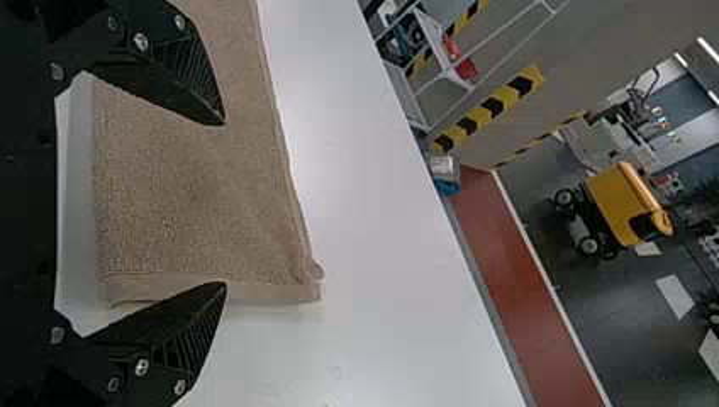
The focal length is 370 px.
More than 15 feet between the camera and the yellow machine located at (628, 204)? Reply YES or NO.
NO
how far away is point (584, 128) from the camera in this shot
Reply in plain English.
The camera is 19.6 feet from point (584, 128).
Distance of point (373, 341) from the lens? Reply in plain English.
Depth: 1.1 feet.
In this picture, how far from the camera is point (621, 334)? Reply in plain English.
Roughly 10.4 feet.
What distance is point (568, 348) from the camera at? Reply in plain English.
I'd say 7.9 feet.
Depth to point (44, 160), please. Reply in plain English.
Looks like 0.3 feet.
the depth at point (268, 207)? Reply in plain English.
Point (268, 207) sits about 1.1 feet away.
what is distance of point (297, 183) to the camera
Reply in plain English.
I'd say 1.2 feet.
